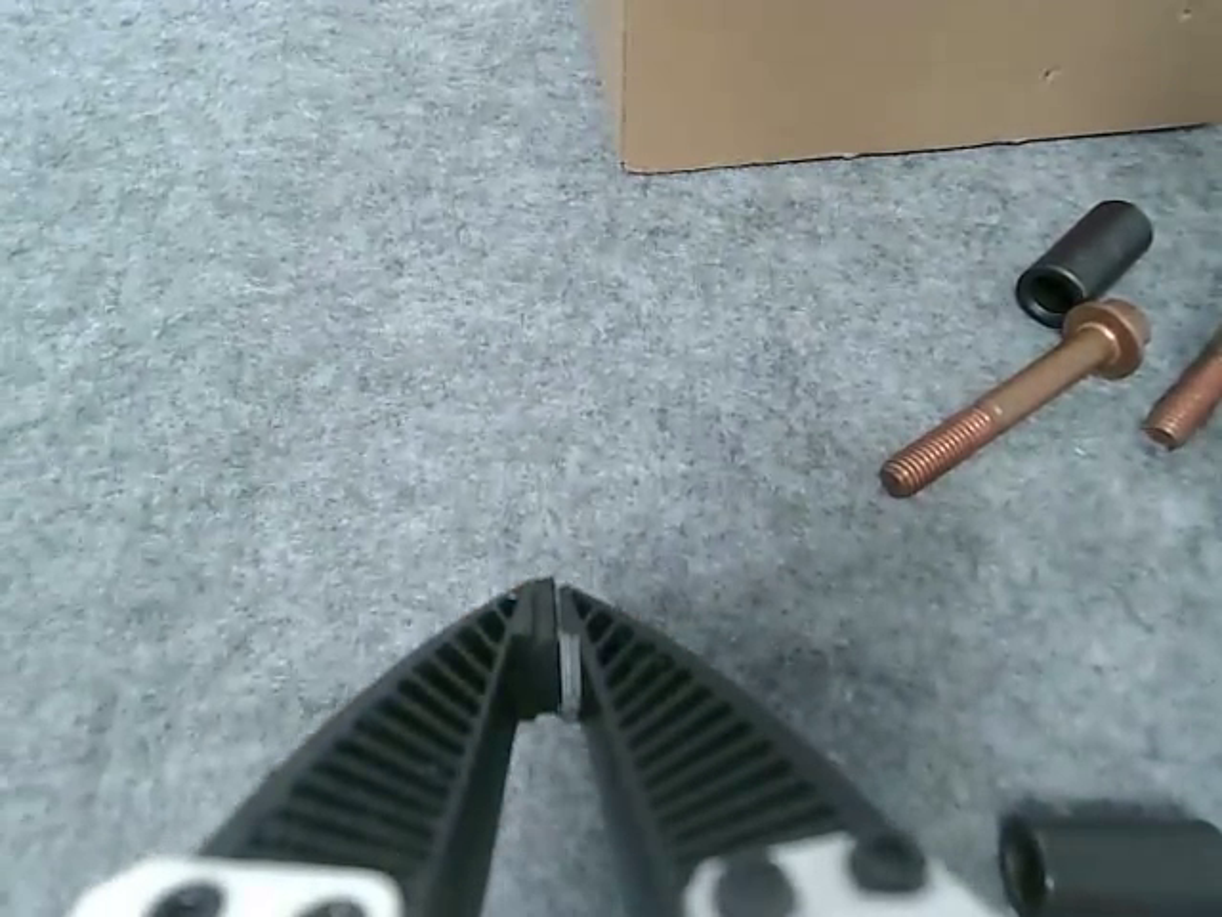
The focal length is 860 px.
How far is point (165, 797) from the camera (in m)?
0.17
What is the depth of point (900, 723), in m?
0.17
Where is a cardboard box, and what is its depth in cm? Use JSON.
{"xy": [715, 81], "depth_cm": 22.6}
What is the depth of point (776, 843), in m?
0.08
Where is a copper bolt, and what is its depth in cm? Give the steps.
Position in the image: (1104, 335)
Edges: (887, 461), (1144, 317)
Apparent span = sqrt((1144 - 887)**2 + (461 - 317)**2) = 295 px
Physical span ~ 7.1 cm
Depth = focal length * physical span / apparent span = 860 * 7.1 / 295 = 20.7 cm
